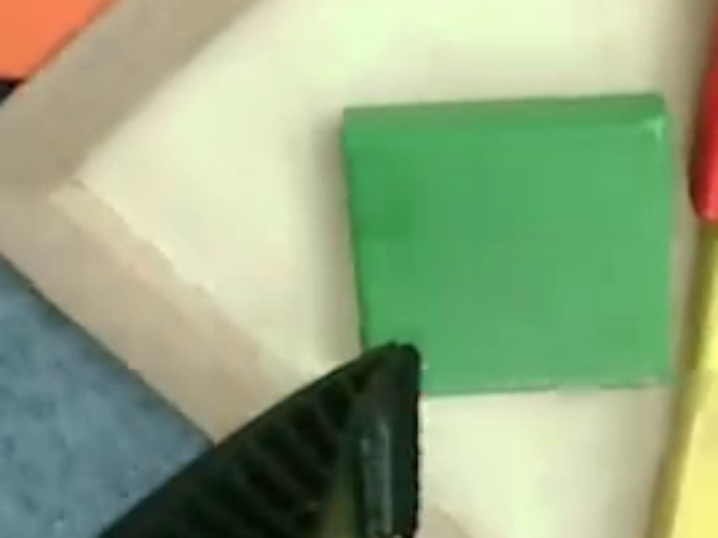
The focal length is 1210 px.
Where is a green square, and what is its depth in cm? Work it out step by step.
Position in the image: (510, 220)
Opposite edges: (356, 252), (672, 238)
Size in pixels = sqrt((672 - 356)^2 + (252 - 238)^2) = 316 px
Real size: about 3.5 cm
Distance from the camera = focal length * real size / size in pixels = 1210 * 3.5 / 316 = 13.4 cm
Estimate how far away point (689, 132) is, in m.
0.14
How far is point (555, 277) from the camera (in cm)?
13.6
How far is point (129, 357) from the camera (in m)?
0.14
